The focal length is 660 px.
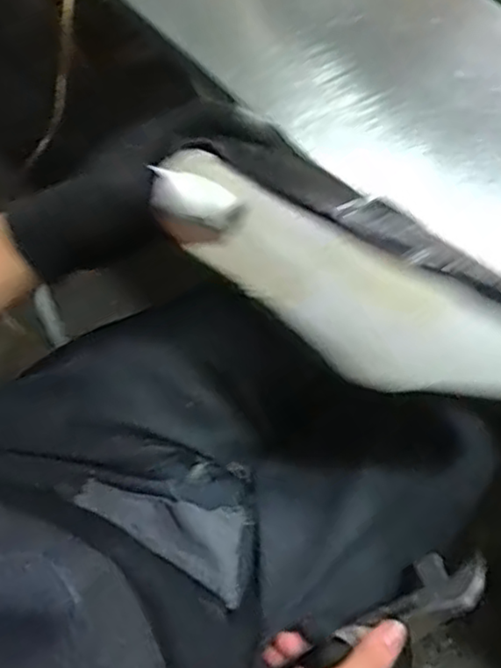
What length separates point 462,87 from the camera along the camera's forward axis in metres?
0.503

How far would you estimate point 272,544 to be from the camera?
1.688 feet

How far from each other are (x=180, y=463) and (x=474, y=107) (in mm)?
362

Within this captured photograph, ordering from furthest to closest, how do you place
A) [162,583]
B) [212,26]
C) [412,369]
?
[212,26], [162,583], [412,369]

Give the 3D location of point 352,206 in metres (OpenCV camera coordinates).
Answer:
(0.054, -0.068, 0.343)

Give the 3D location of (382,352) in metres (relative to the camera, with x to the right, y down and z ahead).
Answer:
(0.073, 0.009, 0.360)

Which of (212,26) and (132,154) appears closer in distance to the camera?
(132,154)

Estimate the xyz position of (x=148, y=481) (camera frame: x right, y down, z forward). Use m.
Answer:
(-0.072, 0.105, 0.524)

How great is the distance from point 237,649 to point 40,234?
298 mm

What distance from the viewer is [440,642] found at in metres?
1.030

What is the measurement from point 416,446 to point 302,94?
307 mm

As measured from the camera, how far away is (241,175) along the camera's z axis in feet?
1.209

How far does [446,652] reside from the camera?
1024mm

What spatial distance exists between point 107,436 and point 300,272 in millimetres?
234

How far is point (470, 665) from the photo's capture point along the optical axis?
1.007 m

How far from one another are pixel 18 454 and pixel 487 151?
416 mm

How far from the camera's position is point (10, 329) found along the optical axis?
69.9 centimetres

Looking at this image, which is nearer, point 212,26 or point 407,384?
point 407,384

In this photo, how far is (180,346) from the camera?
0.547 meters

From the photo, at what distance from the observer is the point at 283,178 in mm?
372

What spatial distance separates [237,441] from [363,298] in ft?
0.763

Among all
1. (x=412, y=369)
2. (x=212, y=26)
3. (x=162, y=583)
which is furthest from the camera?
(x=212, y=26)

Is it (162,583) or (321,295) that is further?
(162,583)
